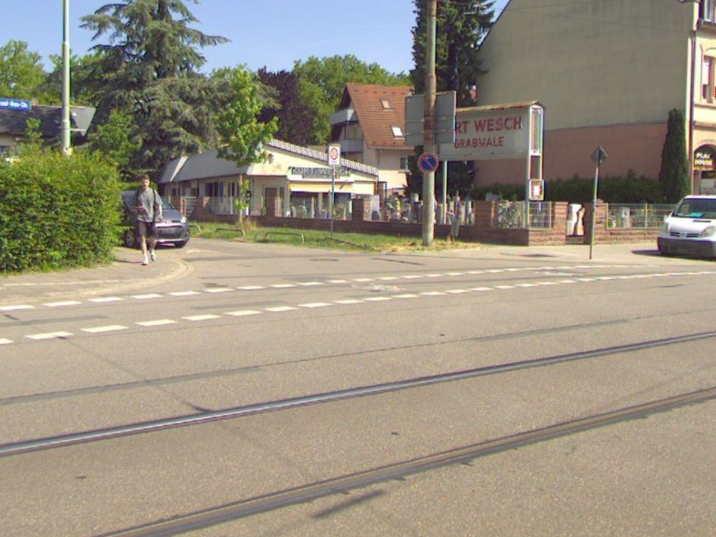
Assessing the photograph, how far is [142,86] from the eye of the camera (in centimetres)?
7025

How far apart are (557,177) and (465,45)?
9.44 metres

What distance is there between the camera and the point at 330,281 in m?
13.5

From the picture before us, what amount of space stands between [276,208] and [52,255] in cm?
2300

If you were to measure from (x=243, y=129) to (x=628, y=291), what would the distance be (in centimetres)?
1987

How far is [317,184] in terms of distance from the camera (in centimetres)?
4136

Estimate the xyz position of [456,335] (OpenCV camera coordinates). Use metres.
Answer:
(0.99, 0.67, 8.87)

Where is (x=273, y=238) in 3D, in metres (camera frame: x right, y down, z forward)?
(-2.59, -0.86, 24.22)

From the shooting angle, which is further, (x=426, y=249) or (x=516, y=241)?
(x=516, y=241)

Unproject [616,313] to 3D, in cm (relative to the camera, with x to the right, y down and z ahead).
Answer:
(322, 53, 1102)

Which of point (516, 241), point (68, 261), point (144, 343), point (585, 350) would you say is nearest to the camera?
point (144, 343)

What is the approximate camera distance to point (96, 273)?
13179 mm

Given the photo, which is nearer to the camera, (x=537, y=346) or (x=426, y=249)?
(x=537, y=346)

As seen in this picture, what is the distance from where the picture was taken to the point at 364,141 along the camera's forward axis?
235 ft

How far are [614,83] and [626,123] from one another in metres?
2.03

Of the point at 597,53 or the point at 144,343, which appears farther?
the point at 597,53

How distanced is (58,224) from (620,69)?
33732 millimetres

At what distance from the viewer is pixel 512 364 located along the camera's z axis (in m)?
7.55

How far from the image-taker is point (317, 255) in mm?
18297

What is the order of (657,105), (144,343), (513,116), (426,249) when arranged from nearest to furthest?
(144,343)
(426,249)
(513,116)
(657,105)

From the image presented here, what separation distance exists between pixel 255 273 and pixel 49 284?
3.86m

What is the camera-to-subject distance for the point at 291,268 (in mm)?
15267

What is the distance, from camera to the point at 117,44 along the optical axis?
73918mm
